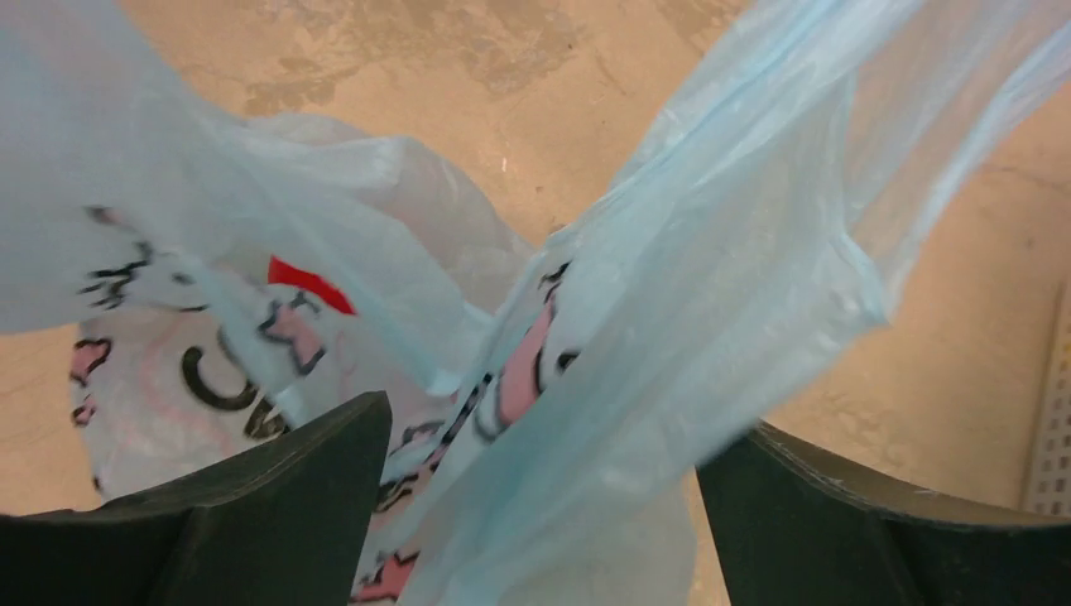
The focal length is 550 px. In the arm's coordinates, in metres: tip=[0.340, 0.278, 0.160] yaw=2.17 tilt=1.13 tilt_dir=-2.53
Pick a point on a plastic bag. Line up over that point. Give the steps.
Plastic bag: pixel (686, 303)
Going straight down, the gripper lands at: (538, 407)
Gap right in the image ~ 0.031 m
Gap up in the image ~ 0.013 m
Image right, in the arm's axes = (cos(yaw), sin(yaw)) = (cos(2.17), sin(2.17)) = (-0.564, 0.826)
Image up, in the arm's axes = (-sin(yaw), cos(yaw)) = (-0.826, -0.564)
Move = gap right * image right + gap up * image up = 0.031 * (-0.564, 0.826) + 0.013 * (-0.826, -0.564) = (-0.028, 0.018) m
New position = tip + move = (0.340, 0.278) + (-0.028, 0.018) = (0.312, 0.296) m
Distance to move = sqrt((-0.028)**2 + 0.018**2) = 0.033 m
Lined up before moving (within 0.02 m)? 0.033 >= 0.02, so no
